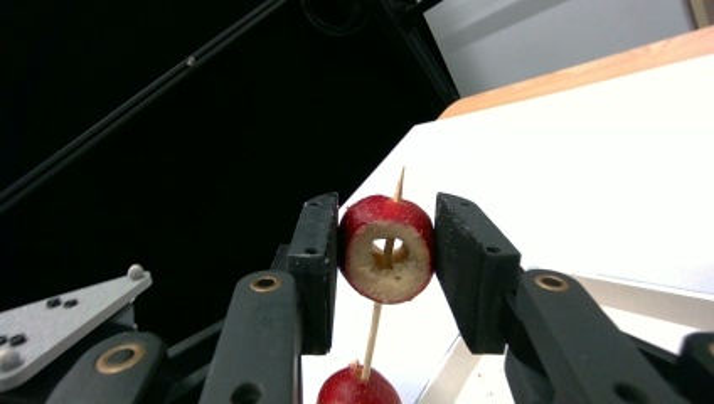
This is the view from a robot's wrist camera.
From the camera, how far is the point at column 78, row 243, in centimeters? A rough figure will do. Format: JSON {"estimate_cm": 102}
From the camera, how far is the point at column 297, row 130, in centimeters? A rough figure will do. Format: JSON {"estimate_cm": 128}
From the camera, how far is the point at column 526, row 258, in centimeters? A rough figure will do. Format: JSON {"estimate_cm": 25}
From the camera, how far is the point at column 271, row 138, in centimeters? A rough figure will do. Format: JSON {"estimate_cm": 125}
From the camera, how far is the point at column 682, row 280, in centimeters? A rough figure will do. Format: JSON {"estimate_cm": 18}
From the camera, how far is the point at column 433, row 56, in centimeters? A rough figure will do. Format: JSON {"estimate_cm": 142}
